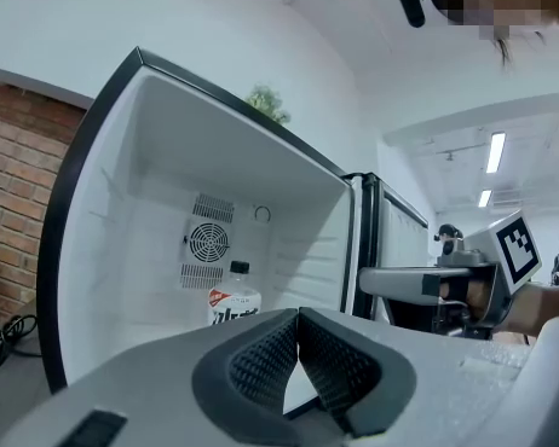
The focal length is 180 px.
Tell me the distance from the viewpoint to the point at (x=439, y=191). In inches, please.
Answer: Close to 137 inches.
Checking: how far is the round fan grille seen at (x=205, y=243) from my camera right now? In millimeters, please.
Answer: Looks like 374 millimeters.
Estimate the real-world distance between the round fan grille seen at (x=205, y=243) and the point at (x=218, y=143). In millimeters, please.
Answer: Around 212 millimeters.
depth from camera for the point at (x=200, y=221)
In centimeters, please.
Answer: Close to 38 centimeters.
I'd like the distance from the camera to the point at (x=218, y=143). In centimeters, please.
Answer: 25 centimeters from the camera.
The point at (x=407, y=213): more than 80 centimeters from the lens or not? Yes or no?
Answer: no
